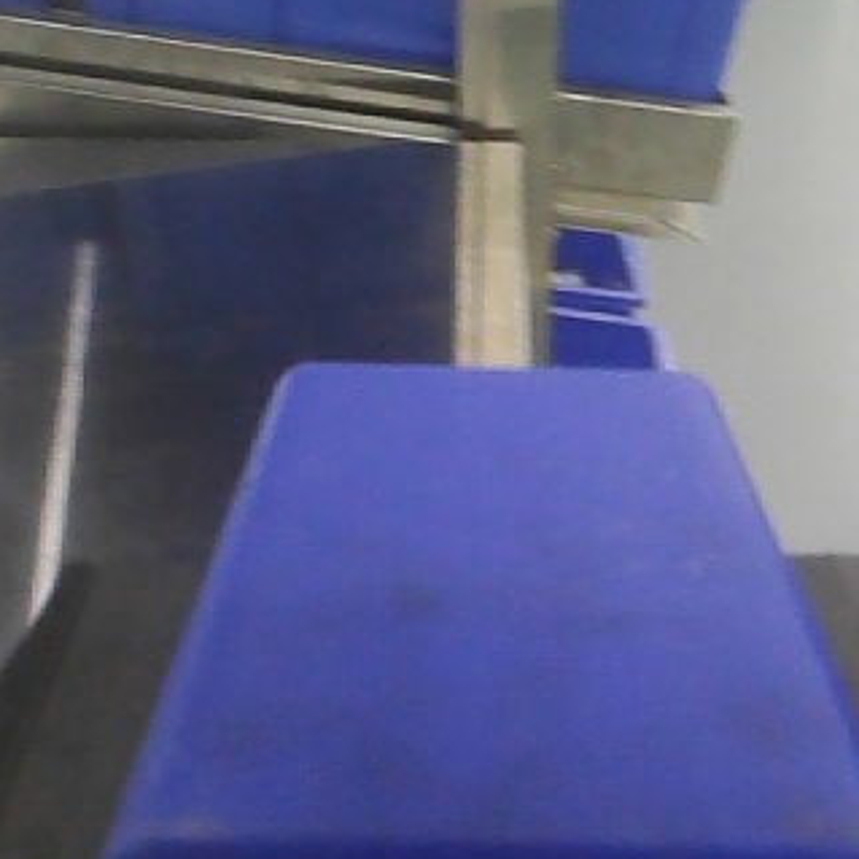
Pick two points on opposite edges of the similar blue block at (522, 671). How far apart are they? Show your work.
Physical span ≈ 3.9 cm
Edge pixels: (173, 671), (833, 671)
Apparent span = 833 − 173 = 660 px
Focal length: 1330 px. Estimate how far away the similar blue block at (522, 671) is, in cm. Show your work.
Distance = focal length × physical span / apparent span = 1330 × 3.9 / 660 = 7.9 cm
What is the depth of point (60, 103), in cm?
84.7
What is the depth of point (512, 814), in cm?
6.9
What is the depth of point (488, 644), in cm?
8.1
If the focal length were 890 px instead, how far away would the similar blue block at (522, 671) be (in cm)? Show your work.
Distance = focal length × physical span / apparent span = 890 × 3.9 / 660 = 5.3 cm
